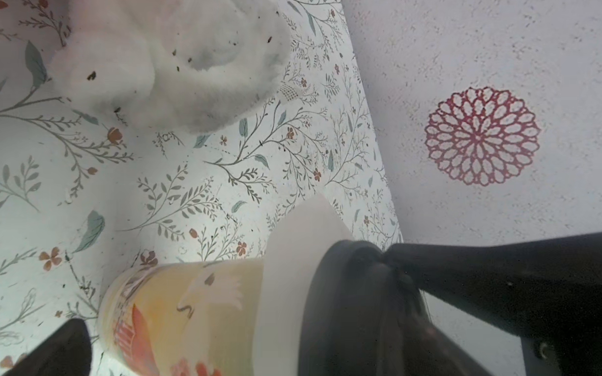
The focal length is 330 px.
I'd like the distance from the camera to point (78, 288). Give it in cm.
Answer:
20.2 centimetres
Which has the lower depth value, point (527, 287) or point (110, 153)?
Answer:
point (527, 287)
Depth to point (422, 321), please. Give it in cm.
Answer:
10.4 centimetres
